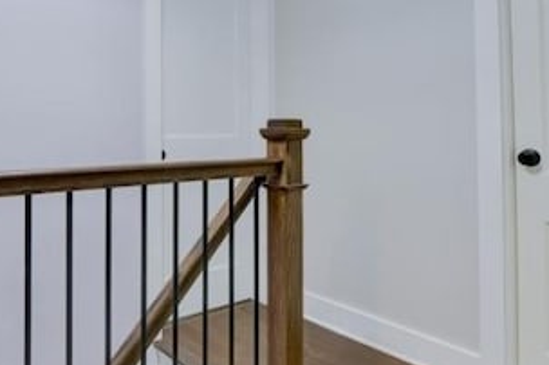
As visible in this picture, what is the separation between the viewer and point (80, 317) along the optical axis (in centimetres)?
226

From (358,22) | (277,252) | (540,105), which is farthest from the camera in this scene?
(358,22)

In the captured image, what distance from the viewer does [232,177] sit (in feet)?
5.35

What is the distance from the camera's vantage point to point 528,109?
2.16 meters

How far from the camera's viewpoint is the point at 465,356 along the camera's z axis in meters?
2.35

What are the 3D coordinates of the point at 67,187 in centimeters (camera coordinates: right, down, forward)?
(-53, 2, 123)

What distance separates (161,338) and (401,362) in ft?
3.56

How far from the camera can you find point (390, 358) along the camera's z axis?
2.56 metres

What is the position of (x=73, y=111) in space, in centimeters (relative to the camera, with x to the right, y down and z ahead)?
(-90, -31, 215)

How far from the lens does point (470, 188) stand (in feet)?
7.53

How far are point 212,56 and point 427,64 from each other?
1.12m

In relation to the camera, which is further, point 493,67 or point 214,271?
point 214,271

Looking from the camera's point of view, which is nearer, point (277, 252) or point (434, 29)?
point (277, 252)

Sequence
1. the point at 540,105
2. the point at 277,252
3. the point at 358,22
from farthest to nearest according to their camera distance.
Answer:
the point at 358,22 → the point at 540,105 → the point at 277,252

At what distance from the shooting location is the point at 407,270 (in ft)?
8.29

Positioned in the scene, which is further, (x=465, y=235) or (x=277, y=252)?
(x=465, y=235)

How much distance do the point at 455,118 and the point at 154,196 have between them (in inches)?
54.6

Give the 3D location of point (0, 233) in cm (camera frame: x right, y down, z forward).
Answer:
(-113, 22, 197)

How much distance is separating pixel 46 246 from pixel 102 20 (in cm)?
105

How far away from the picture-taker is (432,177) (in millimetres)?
2403

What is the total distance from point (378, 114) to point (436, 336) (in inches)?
38.6

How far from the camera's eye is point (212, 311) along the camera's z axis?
2943 millimetres

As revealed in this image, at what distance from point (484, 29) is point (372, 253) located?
3.63ft
